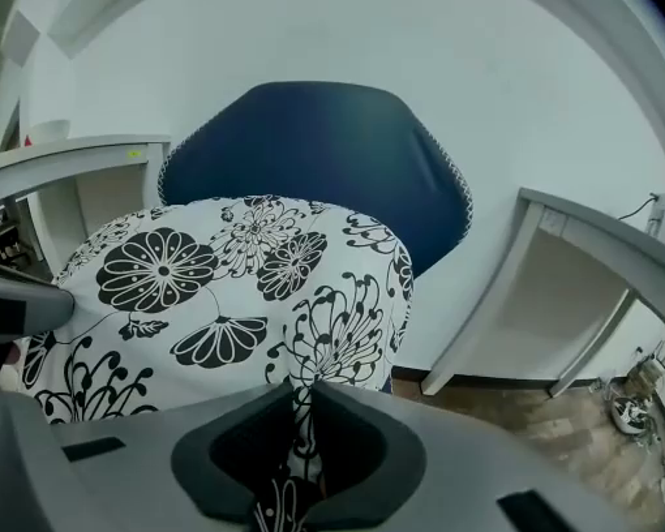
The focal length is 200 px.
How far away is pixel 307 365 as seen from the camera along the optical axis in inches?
3.92

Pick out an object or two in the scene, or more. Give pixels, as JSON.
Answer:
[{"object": "blue chair", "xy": [309, 150]}]

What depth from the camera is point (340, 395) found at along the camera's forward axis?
0.079 metres

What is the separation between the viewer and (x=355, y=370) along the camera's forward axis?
4.43 inches

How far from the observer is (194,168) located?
231 mm

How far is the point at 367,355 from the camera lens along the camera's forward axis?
0.119 metres

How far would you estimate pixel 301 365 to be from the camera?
99 mm
